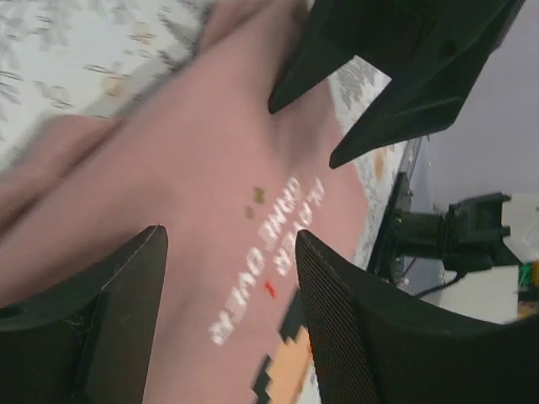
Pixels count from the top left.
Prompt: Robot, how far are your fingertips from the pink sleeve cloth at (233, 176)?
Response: 6.8cm

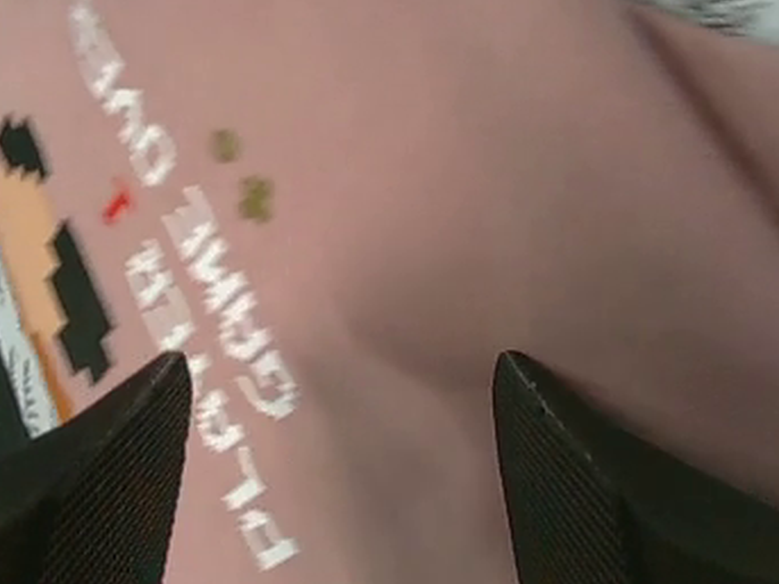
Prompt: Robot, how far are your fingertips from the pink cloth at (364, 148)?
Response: 3.9cm

